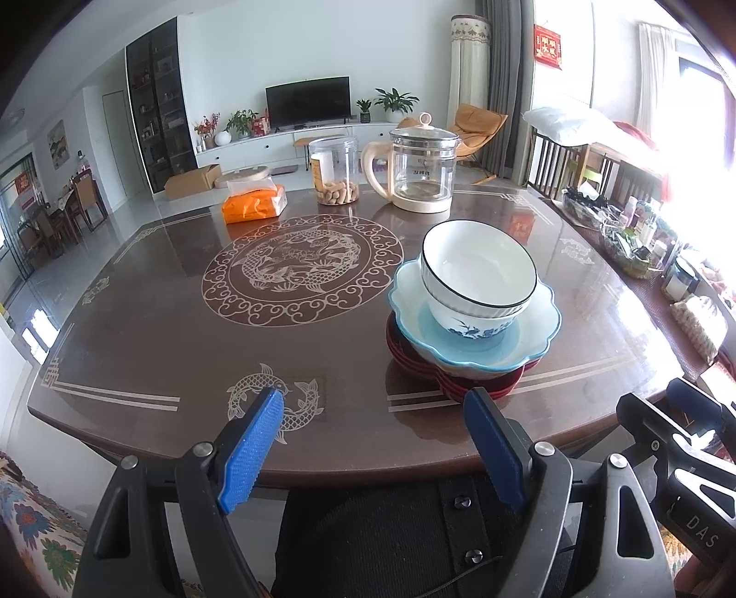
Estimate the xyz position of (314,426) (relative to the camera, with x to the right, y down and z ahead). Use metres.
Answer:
(-0.058, 0.111, 0.268)

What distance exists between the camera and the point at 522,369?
241 mm

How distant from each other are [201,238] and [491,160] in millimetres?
2656

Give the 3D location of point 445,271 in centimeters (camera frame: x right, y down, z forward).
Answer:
(7.0, -4.2, 26.0)

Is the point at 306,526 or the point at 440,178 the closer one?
the point at 306,526

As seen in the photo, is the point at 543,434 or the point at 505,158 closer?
the point at 543,434

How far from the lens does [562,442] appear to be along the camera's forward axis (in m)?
0.24

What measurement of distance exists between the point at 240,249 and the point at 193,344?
9.58 inches

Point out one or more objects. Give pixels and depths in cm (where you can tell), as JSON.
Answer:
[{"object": "glass kettle", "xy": [421, 170]}, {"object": "brown table", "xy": [138, 331], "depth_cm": 36.0}, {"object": "orange tissue pack", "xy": [253, 203], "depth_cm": 57.8}, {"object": "scalloped light-blue dish", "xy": [529, 341], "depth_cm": 24.6}]

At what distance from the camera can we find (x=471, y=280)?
0.859 feet

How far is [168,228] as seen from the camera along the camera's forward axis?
643mm

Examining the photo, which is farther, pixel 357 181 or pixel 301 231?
pixel 357 181

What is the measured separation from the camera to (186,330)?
36.3 cm

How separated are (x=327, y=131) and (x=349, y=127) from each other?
22.5 cm

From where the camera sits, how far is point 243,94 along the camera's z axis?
206.6cm

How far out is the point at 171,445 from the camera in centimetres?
23.8

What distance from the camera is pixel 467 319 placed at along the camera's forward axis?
0.23 m

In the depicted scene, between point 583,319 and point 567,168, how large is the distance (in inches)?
80.10
